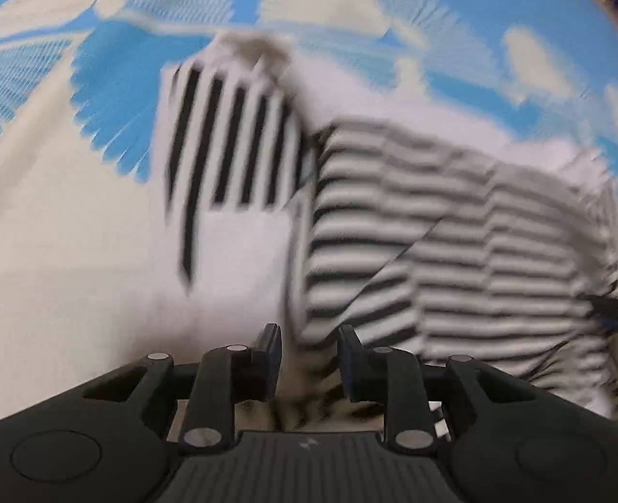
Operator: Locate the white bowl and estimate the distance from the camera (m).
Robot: not in frame
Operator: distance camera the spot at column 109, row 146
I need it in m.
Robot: 0.188 m
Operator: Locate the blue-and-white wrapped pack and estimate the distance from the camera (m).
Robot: blue-and-white wrapped pack not found
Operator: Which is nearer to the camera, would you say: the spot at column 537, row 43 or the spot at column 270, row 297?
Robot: the spot at column 270, row 297
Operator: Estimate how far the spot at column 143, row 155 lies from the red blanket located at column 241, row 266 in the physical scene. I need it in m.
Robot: not visible
